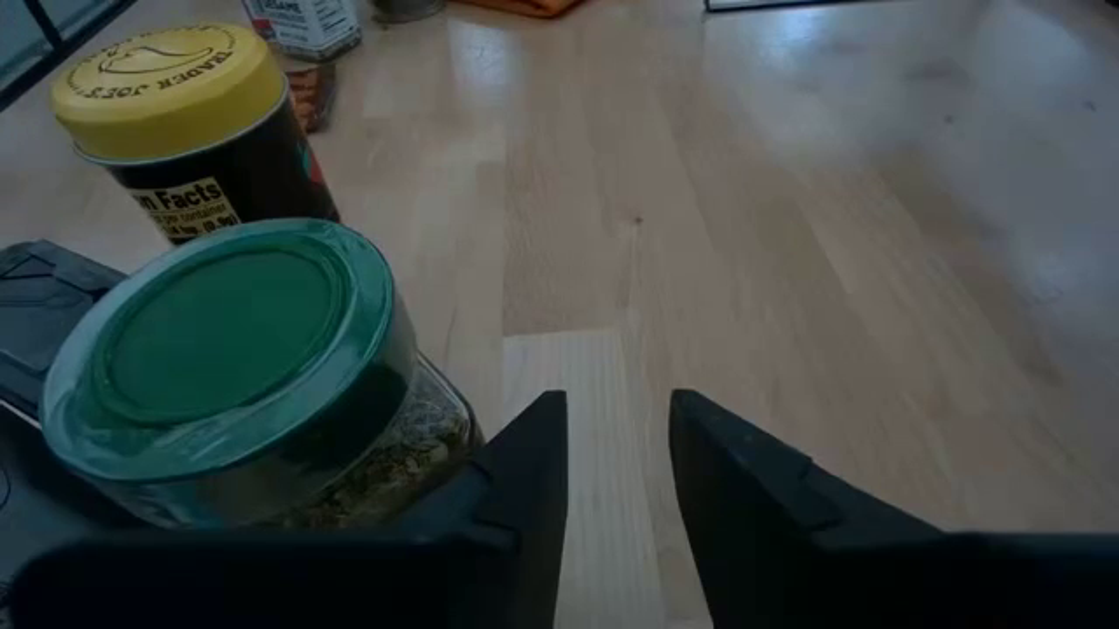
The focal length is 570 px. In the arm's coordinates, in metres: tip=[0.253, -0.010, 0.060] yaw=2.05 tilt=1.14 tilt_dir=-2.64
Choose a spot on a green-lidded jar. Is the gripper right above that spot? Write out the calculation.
Green-lidded jar: pixel (250, 407)
Where the gripper would land: (615, 549)
Error right in the image ≈ -0.044 m
Error up in the image ≈ -0.026 m (as if seen from straight overhead; perspective puts the point's pixel above the landing spot)
Image right, in the arm's axes = (cos(yaw), sin(yaw)) = (cos(2.05), sin(2.05)) = (-0.461, 0.887)
Image up, in the arm's axes = (-sin(yaw), cos(yaw)) = (-0.887, -0.461)
Move = error right * image right + error up * image up = -0.044 * (-0.461, 0.887) + (-0.026) * (-0.887, -0.461) = (0.043, -0.027) m
Goal = tip + move = (0.253, -0.010) + (0.043, -0.027) = (0.296, -0.037) m
Distance to move = sqrt(0.043^2 + (-0.027)^2) = 0.051 m
Lined up (within 0.02 m)? 0.051 >= 0.02, so no
